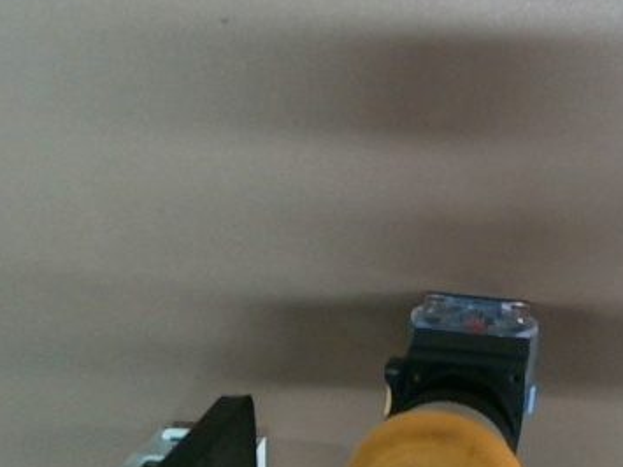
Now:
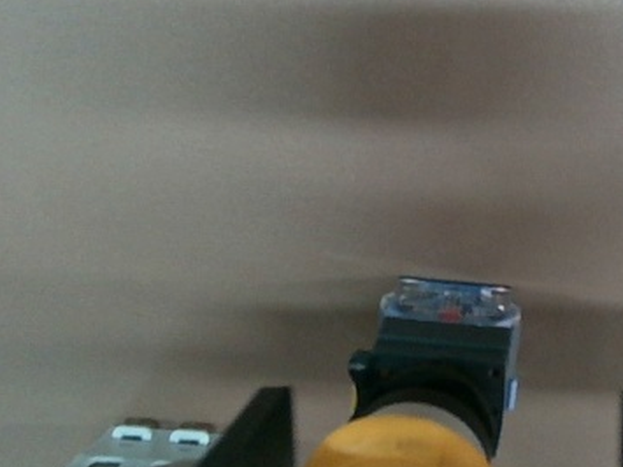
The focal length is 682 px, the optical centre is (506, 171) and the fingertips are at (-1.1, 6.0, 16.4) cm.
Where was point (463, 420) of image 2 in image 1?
[488, 417]
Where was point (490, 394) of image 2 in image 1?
[512, 397]
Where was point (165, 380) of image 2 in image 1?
[211, 386]
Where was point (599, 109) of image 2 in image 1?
[608, 138]
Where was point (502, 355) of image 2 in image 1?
[522, 363]
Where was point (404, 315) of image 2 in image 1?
[432, 326]
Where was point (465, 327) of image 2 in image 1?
[488, 337]
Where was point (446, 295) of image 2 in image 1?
[470, 309]
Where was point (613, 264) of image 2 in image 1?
out of view
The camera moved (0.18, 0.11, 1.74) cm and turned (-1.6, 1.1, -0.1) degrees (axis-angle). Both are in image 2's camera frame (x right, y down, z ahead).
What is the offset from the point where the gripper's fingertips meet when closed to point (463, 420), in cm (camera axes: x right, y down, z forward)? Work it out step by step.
Same point in image 1: (488, 417)
Lens distortion: small
Without the rotation = (488, 417) rotated by (1.6, -1.1, 0.1) degrees = (475, 396)
Shift in y = 396 - 420 = -24 px
Pixels from centre = 396 - 171 = 225 px
Depth = (focal length * move down - pixels from centre * move ahead) / shift = (682 * 0.11 - 225 * 1.74) / (-24) = (75.02 - 391.5) / (-24) = -316.48 / (-24) = 13.2 cm
Right of the camera = (x - centre x) * depth / focal length = (463 - 506) * 13.2 / 682 = -0.8 cm
Down from the camera = (y - centre y) * depth / focal length = (420 - 171) * 13.2 / 682 = 4.8 cm
Offset = (right, down, depth) - fingertips = (-0.8, 4.8, 13.2) - (-1.1, 6.0, 16.4) = (0.3, -1.2, -3.2) cm
Between the fingers? maybe
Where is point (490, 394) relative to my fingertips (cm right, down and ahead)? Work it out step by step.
Same point in image 1: (512, 397)
Lens distortion: small
Without the rotation = (512, 397) rotated by (1.6, -1.1, 0.1) degrees = (499, 376)
Shift in y = 376 - 394 = -18 px
Pixels from centre = 376 - 171 = 205 px
Depth = (focal length * move down - pixels from centre * move ahead) / shift = (682 * 0.11 - 205 * 1.74) / (-18) = (75.02 - 356.7) / (-18) = -281.68 / (-18) = 15.6 cm
Right of the camera = (x - centre x) * depth / focal length = (490 - 506) * 15.6 / 682 = -0.4 cm
Down from the camera = (y - centre y) * depth / focal length = (394 - 171) * 15.6 / 682 = 5.1 cm
Offset = (right, down, depth) - fingertips = (-0.4, 5.1, 15.6) - (-1.1, 6.0, 16.4) = (0.7, -0.9, -0.8) cm
Between the fingers? yes
